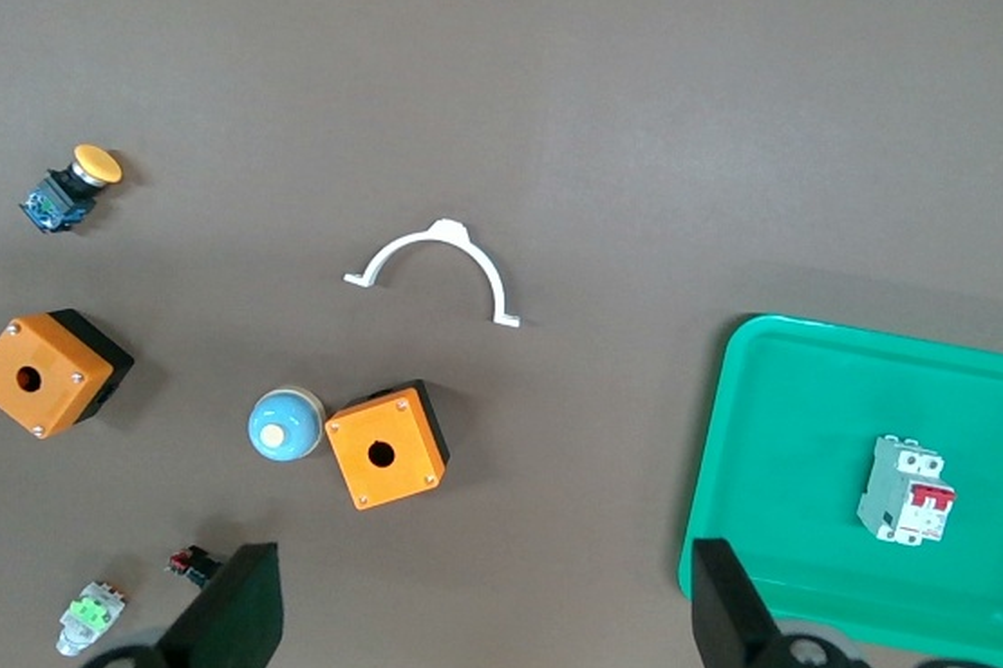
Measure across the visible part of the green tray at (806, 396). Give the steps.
Actual span ≈ 26.7 cm
Edges: (874, 641), (930, 343)
Span in the image = √((930 - 874)² + (641 - 343)²) = 303 px
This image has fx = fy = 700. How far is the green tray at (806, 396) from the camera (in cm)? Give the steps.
Distance from the camera = focal length × actual span / span in the image = 700 × 26.7 / 303 = 61.7 cm
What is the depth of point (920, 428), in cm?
59.8
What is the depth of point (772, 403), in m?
0.60
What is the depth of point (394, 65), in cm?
58.2
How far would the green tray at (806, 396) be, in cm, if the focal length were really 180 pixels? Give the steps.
Distance from the camera = focal length × actual span / span in the image = 180 × 26.7 / 303 = 15.9 cm
